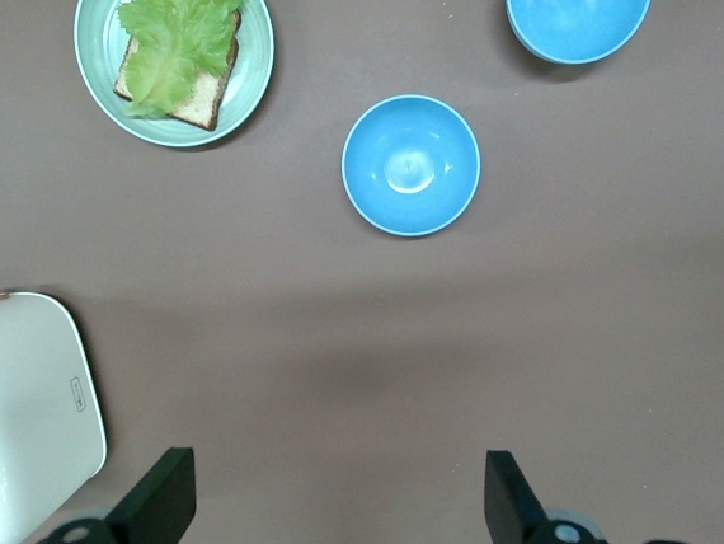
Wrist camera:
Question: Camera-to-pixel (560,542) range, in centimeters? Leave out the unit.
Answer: 10.0

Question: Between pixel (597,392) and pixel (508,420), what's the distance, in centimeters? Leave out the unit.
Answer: 10.7

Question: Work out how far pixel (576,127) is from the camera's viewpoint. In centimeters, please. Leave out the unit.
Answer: 51.0

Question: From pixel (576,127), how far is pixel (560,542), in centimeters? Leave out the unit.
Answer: 49.4

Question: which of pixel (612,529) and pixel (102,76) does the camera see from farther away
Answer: pixel (612,529)

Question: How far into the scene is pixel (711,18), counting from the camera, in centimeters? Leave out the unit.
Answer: 48.6

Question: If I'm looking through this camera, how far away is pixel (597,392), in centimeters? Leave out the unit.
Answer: 55.6

